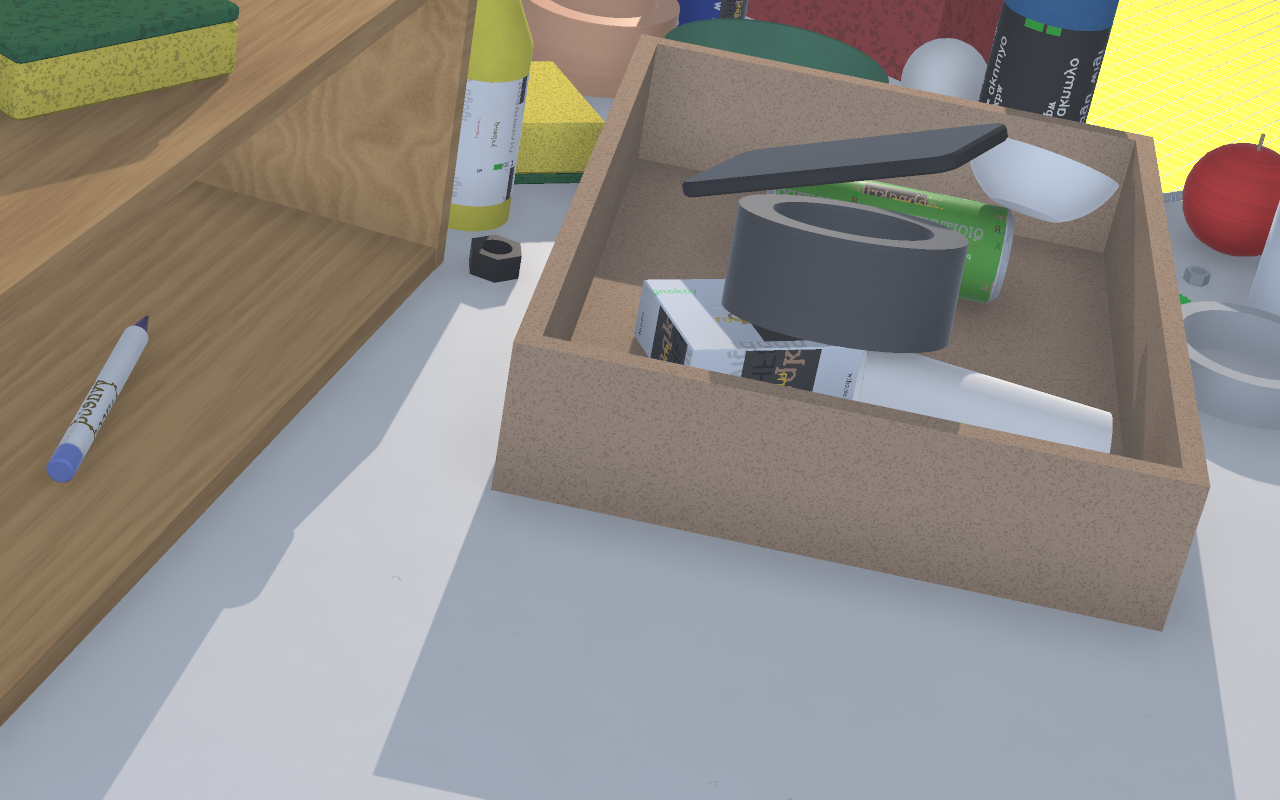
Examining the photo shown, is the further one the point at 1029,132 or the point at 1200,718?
the point at 1029,132

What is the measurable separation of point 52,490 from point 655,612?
25.1 cm

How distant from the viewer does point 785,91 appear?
4.298 ft

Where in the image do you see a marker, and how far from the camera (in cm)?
[98,403], 96.9 cm

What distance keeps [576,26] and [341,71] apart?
0.286m

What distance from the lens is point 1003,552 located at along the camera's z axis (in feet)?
3.227

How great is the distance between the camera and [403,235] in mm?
1176

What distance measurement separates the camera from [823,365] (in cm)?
110.2

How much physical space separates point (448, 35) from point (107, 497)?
315mm

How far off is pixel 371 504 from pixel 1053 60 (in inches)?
22.65

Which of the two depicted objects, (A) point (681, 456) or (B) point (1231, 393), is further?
(B) point (1231, 393)

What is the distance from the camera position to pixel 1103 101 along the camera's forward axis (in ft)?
11.430

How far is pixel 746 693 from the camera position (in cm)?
90.3

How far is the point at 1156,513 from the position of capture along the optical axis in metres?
0.964

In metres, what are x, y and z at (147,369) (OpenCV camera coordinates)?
(-0.221, -0.014, 1.022)

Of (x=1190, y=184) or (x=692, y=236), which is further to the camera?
(x=1190, y=184)

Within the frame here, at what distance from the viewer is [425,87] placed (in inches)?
44.69

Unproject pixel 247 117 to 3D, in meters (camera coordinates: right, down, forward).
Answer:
(-0.152, -0.109, 0.878)
